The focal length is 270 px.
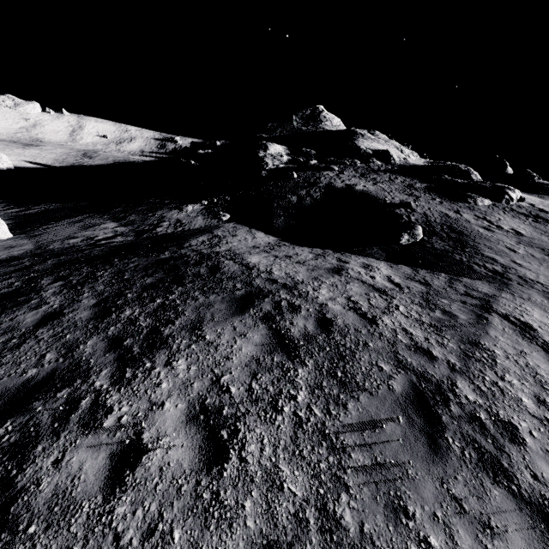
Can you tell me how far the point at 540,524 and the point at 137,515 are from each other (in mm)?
4305

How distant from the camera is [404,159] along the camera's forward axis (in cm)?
3444

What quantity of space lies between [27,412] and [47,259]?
25.5 ft

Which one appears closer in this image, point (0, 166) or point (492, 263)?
point (492, 263)

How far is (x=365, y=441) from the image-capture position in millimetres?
3725

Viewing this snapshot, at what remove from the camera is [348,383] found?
15.1ft

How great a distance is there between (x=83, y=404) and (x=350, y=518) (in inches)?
145

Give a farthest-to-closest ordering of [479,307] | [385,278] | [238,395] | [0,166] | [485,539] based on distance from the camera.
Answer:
[0,166]
[385,278]
[479,307]
[238,395]
[485,539]

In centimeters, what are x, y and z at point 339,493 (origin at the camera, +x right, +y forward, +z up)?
(75, 317, -253)

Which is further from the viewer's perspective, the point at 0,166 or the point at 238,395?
the point at 0,166

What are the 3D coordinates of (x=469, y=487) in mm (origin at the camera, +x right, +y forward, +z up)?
(2348, 3303, -2565)

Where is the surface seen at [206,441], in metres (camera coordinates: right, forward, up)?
(-0.88, 3.54, -2.15)

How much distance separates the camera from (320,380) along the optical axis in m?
4.62

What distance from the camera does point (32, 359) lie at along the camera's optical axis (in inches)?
181

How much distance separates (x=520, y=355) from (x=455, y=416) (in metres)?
2.80

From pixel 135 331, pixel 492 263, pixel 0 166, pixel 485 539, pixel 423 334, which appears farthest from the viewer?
pixel 0 166

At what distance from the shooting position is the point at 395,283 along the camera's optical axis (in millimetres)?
8984

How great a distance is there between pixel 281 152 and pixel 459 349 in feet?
101

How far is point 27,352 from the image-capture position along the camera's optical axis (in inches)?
187

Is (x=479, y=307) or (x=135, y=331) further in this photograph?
(x=479, y=307)

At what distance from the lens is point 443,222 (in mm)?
16156

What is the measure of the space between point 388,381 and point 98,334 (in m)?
5.40

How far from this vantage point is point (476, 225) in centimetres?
1591
